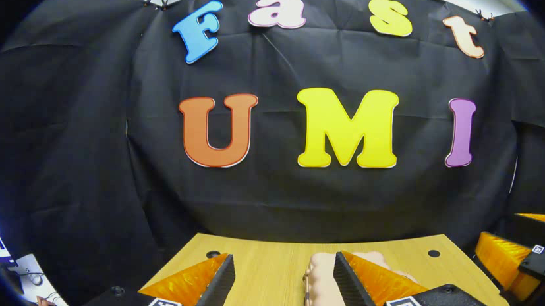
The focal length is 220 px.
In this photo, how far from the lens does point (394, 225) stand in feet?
2.080

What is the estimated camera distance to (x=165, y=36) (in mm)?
704

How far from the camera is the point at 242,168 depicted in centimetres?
70.7

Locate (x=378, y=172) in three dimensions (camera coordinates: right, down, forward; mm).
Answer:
(347, 67, 625)

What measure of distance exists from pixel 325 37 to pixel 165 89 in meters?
0.634

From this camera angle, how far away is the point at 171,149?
73.2 centimetres

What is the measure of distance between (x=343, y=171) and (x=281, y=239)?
1.179ft

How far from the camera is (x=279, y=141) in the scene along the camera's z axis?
26.78 inches

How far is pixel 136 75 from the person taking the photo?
0.707 meters

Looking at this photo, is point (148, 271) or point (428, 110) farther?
point (148, 271)

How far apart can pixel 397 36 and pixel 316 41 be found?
31.4 cm

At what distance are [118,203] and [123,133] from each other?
319mm

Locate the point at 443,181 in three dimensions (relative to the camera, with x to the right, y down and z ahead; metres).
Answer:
(0.625, 0.105, 0.583)

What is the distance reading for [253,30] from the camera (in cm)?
66.6

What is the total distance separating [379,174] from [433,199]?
270 mm

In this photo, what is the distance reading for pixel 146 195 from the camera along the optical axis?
760 millimetres

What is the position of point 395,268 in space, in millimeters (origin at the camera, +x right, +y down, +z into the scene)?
(373, 400, 473)

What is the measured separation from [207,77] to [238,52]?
0.498 ft

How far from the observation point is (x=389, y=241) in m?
0.636

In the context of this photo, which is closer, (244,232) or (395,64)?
(395,64)
